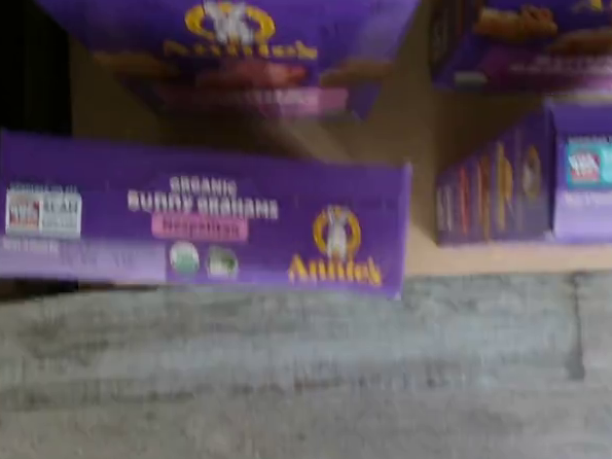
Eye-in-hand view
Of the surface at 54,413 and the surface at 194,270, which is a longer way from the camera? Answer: surface at 54,413
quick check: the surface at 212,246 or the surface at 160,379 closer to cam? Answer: surface at 212,246
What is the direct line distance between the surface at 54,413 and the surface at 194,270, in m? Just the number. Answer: 0.336
